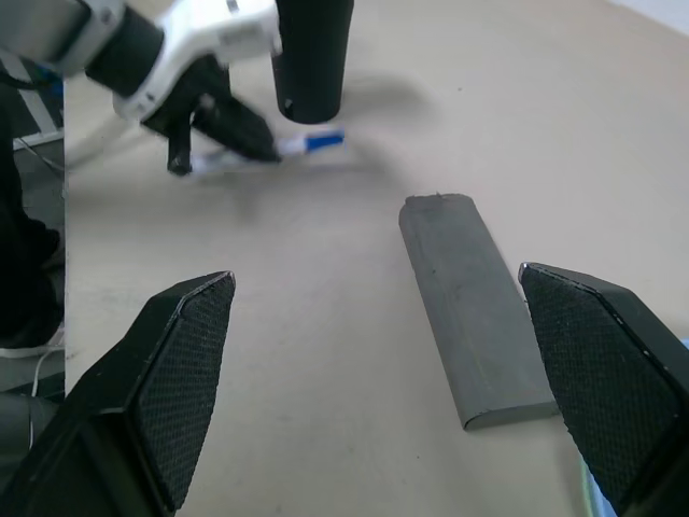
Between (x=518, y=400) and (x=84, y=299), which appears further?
(x=84, y=299)

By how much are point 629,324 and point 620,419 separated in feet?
0.049

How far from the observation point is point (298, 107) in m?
0.394

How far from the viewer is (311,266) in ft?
0.949

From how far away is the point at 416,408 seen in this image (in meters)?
0.225

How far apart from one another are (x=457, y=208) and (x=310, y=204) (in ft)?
0.358

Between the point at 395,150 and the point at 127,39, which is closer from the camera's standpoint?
the point at 127,39

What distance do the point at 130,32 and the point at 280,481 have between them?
26.0 centimetres

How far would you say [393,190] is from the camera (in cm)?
34.2

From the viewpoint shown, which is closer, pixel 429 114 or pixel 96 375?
pixel 96 375

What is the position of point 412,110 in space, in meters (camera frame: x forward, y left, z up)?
(0.422, -0.073, 0.146)

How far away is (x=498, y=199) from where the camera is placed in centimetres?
33.6

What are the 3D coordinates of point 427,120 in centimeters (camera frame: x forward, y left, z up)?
(41.1, -8.6, 13.3)

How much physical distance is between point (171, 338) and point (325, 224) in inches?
9.88

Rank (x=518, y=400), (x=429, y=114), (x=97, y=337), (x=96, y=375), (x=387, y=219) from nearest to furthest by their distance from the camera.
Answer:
(x=96, y=375)
(x=518, y=400)
(x=97, y=337)
(x=387, y=219)
(x=429, y=114)

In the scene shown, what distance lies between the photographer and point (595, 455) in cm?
7.3

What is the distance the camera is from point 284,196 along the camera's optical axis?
335 millimetres

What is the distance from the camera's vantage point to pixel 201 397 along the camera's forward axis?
80 millimetres

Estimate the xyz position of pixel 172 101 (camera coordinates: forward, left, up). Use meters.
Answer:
(0.279, 0.109, 0.103)

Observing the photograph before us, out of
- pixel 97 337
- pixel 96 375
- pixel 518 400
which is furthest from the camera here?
pixel 97 337

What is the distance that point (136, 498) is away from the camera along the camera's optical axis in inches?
2.42

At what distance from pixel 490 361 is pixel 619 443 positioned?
0.161 meters
